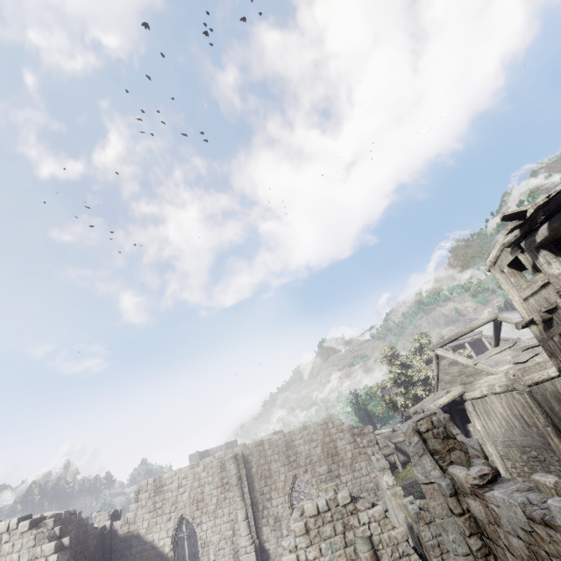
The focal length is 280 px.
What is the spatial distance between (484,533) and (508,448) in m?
12.1

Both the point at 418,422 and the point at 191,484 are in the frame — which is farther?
the point at 191,484

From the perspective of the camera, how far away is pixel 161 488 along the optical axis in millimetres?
20359

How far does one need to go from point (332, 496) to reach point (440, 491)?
20.2 ft

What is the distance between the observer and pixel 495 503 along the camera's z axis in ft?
16.9

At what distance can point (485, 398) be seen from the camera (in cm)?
1542

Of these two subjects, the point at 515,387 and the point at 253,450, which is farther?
the point at 253,450

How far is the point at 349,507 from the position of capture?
36.5 feet

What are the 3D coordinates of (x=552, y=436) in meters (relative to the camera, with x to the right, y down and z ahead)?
(11.39, 6.51, 11.73)

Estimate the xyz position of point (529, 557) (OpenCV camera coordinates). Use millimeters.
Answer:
(4091, 4537, 4602)

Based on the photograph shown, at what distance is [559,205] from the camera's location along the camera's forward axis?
826cm

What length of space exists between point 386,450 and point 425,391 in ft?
27.4

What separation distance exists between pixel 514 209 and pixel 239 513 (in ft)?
74.9

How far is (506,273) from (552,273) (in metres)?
1.98

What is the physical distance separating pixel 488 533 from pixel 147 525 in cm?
2263

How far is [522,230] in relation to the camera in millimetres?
9469

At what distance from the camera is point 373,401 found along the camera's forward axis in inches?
1889

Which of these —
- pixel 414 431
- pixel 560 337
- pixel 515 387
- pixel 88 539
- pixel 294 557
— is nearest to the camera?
pixel 414 431

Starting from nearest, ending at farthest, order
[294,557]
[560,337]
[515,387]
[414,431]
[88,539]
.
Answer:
[414,431]
[560,337]
[294,557]
[515,387]
[88,539]

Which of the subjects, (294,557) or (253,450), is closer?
(294,557)

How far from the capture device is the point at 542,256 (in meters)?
9.31

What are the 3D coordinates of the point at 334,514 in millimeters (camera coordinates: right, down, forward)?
(2132, 9239, 11094)

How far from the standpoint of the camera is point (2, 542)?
39.4 feet
